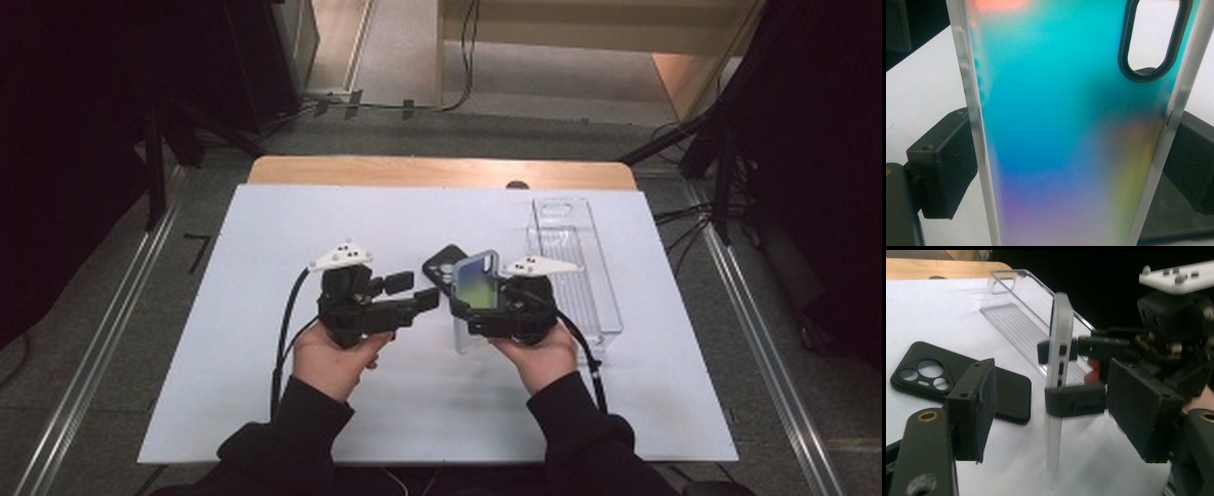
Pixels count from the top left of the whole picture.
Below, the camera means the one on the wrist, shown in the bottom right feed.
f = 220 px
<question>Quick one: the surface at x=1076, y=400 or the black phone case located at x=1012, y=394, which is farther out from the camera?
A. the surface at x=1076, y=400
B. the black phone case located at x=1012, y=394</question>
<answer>B</answer>
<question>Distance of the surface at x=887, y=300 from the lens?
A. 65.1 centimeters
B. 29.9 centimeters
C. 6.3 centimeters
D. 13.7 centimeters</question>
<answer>B</answer>
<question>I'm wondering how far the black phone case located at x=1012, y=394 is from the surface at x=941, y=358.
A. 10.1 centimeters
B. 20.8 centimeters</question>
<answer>A</answer>
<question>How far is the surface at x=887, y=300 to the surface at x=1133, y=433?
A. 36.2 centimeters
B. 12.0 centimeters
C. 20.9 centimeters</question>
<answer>A</answer>
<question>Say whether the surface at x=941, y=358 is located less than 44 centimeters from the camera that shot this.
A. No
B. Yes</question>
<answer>B</answer>
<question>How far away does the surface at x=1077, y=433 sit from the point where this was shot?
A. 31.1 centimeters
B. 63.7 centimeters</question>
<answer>A</answer>
